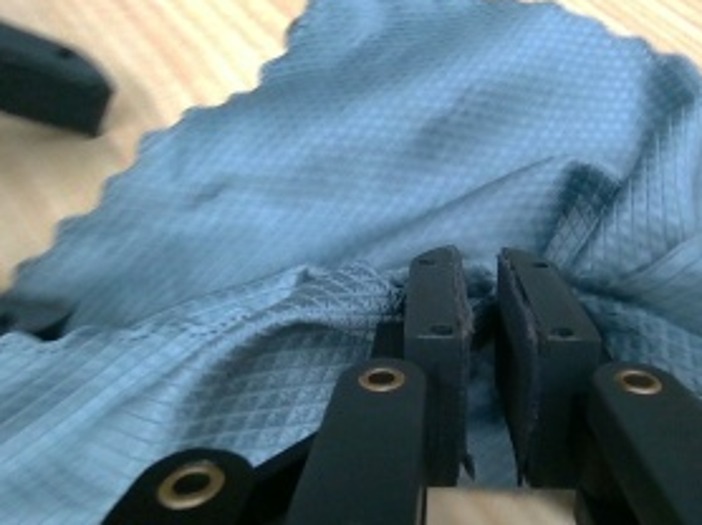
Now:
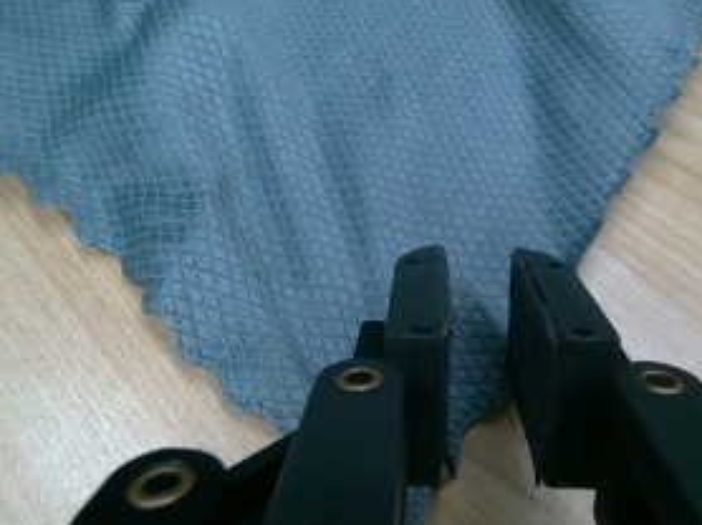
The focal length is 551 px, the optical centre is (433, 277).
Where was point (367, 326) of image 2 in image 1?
on the gripper
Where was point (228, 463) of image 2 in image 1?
on the gripper
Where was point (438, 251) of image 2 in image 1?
on the gripper
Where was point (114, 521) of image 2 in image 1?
on the gripper
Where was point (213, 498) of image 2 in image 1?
on the gripper
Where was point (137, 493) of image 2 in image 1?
on the gripper
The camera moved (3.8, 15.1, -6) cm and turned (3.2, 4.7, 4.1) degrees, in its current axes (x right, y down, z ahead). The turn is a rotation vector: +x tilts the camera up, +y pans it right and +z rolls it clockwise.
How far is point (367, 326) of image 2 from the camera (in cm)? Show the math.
In image 1: it moves with the camera, so can't triangulate
Depth ≈ 8.8 cm
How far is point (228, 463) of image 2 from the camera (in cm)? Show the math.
In image 1: it moves with the camera, so can't triangulate
Depth ≈ 9.6 cm
